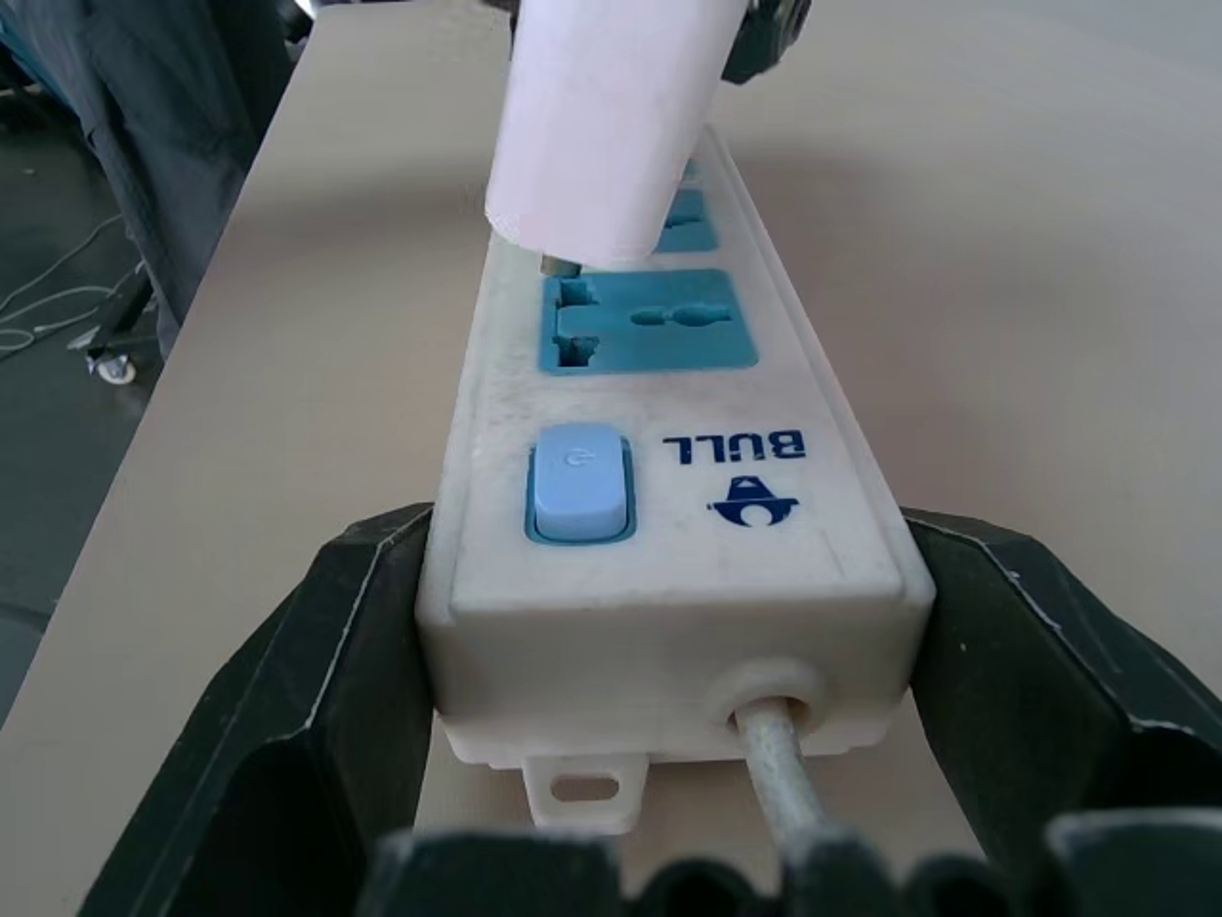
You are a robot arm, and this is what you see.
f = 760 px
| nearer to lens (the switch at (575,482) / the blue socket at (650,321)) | the switch |
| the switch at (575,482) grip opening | 1.1 cm |
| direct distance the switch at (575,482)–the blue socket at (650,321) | 4.4 cm |
